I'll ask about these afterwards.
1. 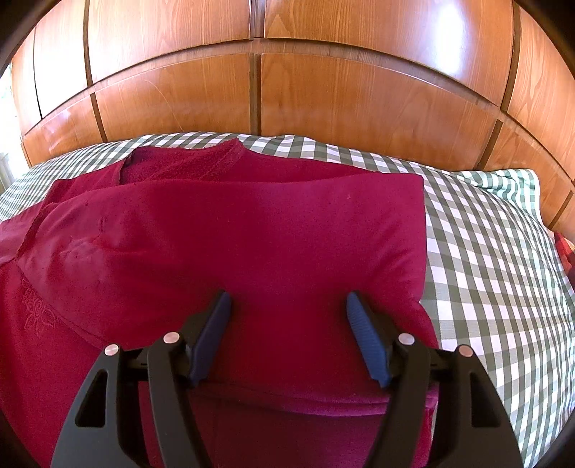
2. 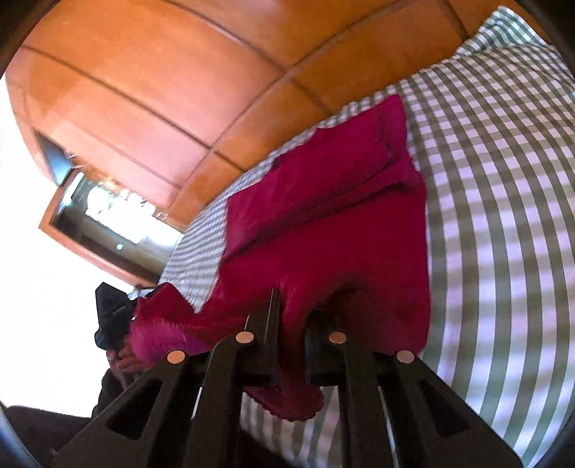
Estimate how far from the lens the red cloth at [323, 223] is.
28.3 centimeters
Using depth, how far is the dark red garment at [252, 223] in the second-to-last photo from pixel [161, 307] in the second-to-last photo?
7.6 centimeters
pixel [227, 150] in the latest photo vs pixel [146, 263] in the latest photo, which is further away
pixel [146, 263] in the latest photo
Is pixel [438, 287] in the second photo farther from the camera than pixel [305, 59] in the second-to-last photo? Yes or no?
no
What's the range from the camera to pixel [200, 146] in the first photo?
28.0 centimeters
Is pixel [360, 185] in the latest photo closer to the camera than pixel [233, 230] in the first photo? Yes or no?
no
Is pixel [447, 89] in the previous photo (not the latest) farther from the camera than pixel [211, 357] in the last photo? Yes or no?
yes
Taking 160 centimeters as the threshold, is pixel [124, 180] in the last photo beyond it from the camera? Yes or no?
no
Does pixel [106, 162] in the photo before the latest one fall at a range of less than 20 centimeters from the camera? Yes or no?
no
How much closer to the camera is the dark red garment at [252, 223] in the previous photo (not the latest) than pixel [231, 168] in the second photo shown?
62.5 centimeters
